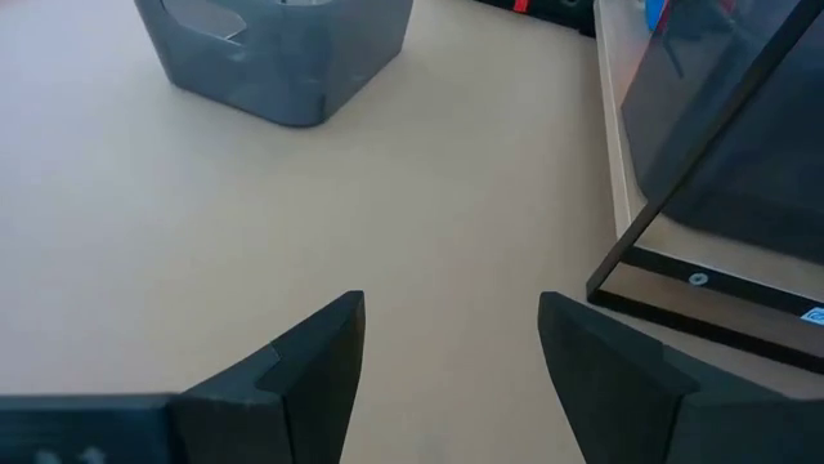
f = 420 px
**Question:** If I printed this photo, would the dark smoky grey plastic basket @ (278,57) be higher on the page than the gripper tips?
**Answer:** Yes

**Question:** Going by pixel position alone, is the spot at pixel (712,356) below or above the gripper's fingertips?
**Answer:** Below

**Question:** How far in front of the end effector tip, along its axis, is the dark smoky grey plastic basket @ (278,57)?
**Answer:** 160 millimeters

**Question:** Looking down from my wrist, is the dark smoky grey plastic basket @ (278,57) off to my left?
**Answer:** Yes

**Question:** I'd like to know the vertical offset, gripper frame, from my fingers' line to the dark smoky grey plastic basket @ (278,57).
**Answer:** Up by 70 millimeters

